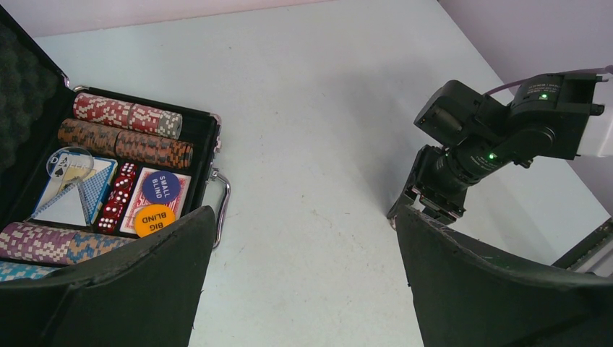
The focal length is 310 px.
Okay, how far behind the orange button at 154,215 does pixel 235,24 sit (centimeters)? 21.2
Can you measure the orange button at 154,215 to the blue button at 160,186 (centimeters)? 4.1
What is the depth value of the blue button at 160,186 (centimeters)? 41.5
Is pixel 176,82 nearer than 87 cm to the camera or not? yep
